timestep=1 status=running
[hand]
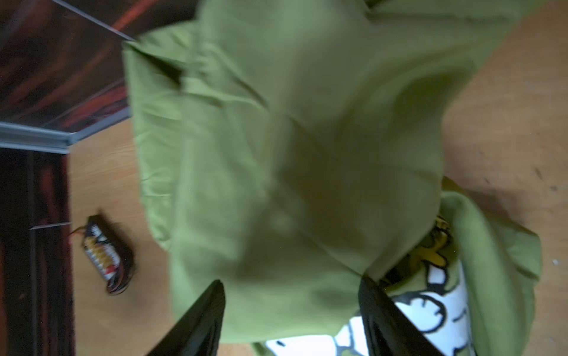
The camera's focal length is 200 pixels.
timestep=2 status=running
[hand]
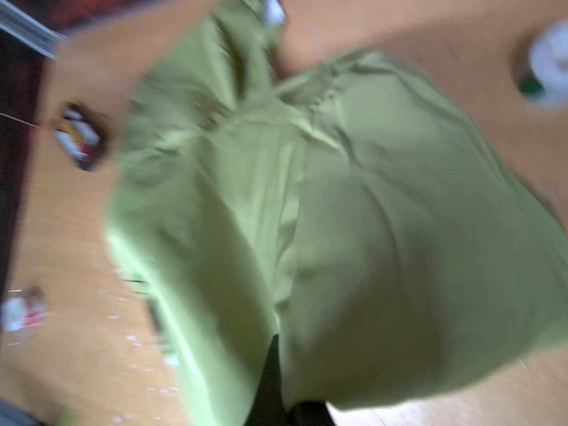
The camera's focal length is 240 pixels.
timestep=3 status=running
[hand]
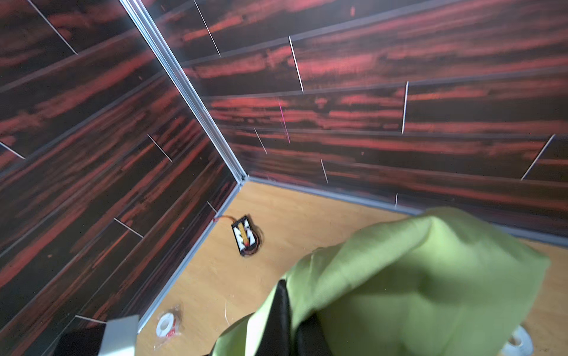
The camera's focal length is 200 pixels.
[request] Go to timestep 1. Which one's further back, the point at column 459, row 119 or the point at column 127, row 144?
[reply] The point at column 127, row 144.
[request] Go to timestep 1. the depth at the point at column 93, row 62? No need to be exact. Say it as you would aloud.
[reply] Twenty-eight centimetres.
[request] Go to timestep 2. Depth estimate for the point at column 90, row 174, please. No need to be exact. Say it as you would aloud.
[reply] Forty-five centimetres.
